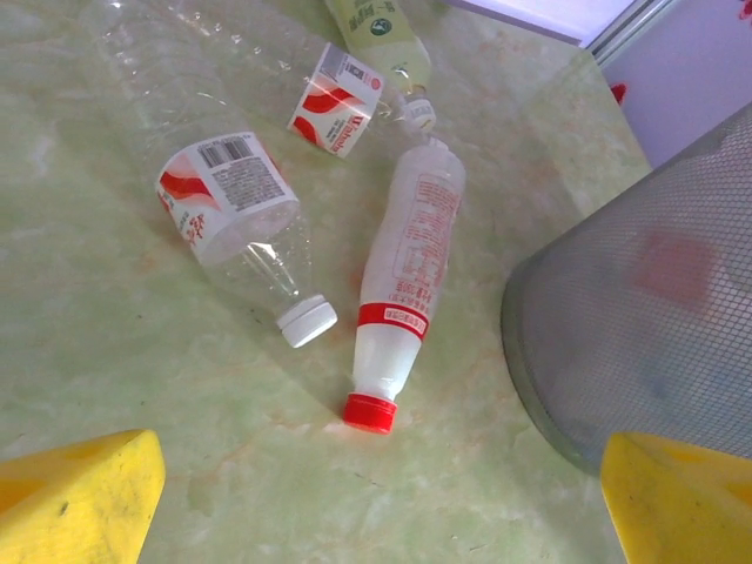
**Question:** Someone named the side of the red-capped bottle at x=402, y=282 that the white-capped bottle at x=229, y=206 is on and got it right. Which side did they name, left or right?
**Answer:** left

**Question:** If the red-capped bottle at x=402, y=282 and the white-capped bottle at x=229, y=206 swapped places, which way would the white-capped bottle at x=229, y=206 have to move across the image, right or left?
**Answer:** right

